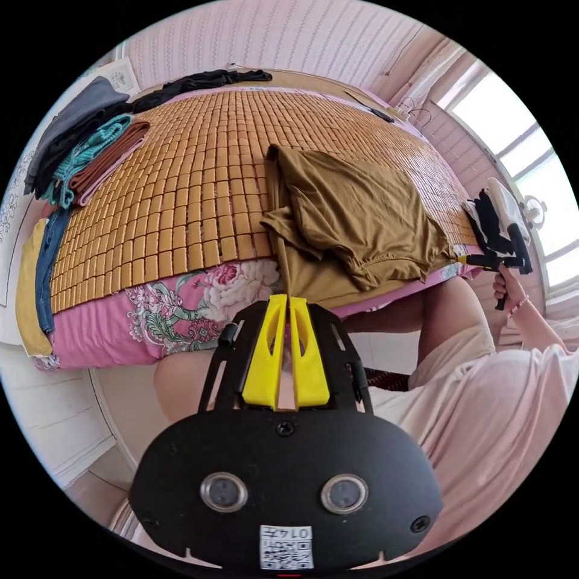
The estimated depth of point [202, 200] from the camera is 278 mm.
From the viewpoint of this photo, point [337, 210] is 330 mm away.
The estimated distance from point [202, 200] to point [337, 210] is 278 mm.
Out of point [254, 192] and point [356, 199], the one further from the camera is point [356, 199].
